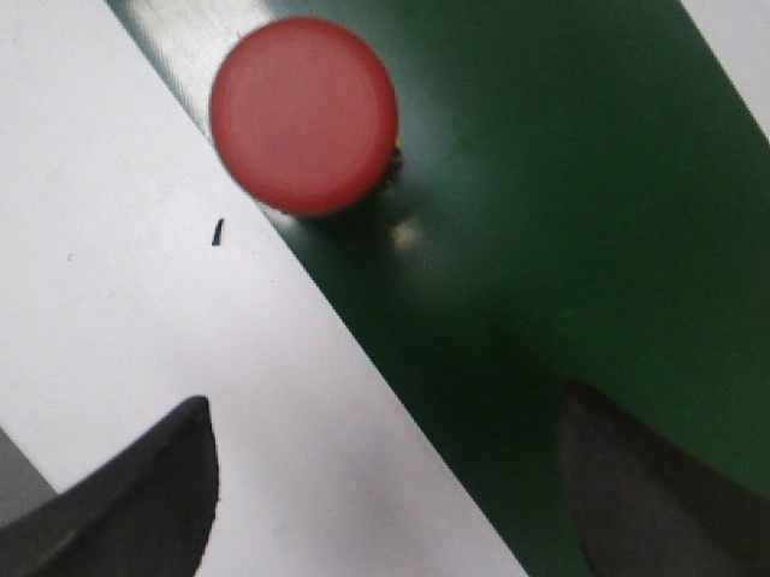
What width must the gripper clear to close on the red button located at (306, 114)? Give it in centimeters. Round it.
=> 3 centimeters.
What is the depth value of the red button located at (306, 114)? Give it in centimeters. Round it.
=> 8 centimeters.
